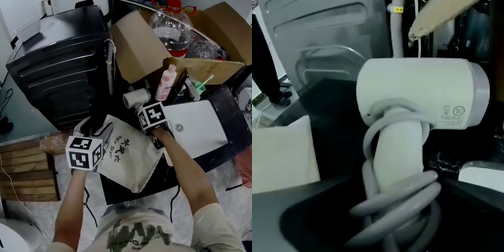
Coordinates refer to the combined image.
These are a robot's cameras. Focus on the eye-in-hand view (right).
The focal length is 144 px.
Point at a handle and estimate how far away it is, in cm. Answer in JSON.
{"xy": [398, 137], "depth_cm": 9.4}
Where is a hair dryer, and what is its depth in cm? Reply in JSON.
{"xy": [420, 91], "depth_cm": 10.9}
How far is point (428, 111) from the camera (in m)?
0.11
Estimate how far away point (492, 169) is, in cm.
13.2
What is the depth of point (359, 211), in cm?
6.7
